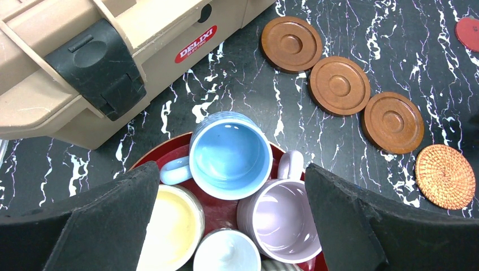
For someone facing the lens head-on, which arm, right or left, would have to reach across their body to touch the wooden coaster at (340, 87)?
right

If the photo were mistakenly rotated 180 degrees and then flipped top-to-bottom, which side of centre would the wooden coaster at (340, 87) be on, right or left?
left

